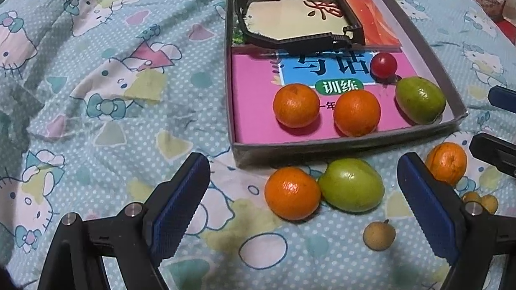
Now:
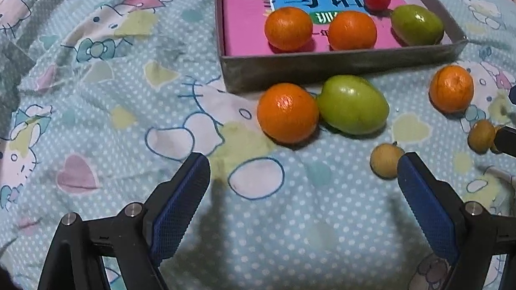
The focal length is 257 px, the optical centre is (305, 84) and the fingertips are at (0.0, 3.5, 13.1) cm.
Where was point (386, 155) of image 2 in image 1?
[377, 234]
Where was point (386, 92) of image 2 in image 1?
[383, 170]
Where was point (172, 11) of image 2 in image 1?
[181, 72]
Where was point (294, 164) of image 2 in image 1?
[296, 238]
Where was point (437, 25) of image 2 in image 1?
[439, 100]
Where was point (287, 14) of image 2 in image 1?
[295, 94]
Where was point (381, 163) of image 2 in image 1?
[372, 240]
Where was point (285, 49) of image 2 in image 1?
[292, 127]
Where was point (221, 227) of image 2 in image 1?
out of view
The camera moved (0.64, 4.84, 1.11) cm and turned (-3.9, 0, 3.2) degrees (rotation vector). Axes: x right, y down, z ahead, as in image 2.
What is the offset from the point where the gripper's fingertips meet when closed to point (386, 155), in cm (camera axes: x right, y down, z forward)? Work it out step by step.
In image 1: (377, 234)
Lens distortion: too large to triangulate
Depth: about 15.3 cm
Right of the camera: about 5.1 cm
Down from the camera: about 4.5 cm
From the fingertips = (right, down, depth) - fingertips = (5.1, 4.5, 15.3) - (0.0, 3.5, 13.1) = (5.1, 1.0, 2.2) cm
Would closing now pinch that exact spot? no
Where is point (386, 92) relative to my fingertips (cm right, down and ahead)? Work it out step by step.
In image 1: (383, 170)
Lens distortion: too large to triangulate
Depth: about 20.0 cm
Right of the camera: about 6.5 cm
Down from the camera: about 0.7 cm
From the fingertips = (right, down, depth) - fingertips = (6.5, 0.7, 20.0) - (0.0, 3.5, 13.1) = (6.5, -2.8, 6.9) cm
Would closing now pinch that exact spot? no
